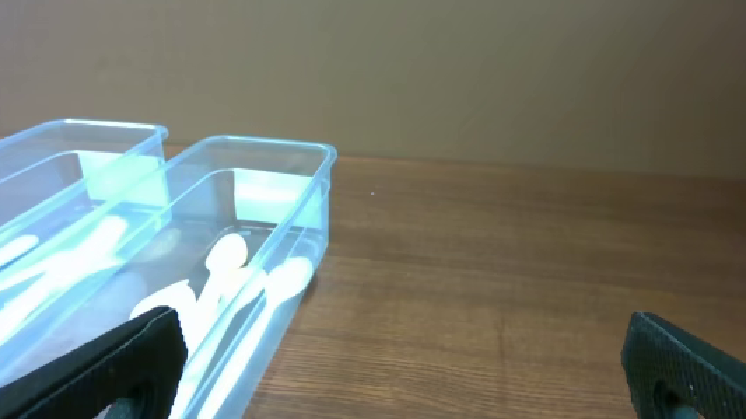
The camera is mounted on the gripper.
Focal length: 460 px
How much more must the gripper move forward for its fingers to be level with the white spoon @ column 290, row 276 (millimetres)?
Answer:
Approximately 237 mm.
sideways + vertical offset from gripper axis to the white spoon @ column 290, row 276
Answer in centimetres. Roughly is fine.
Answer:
The in-plane displacement from the gripper axis to the white spoon @ column 290, row 276 amounts to 10 cm to the left and 17 cm down.
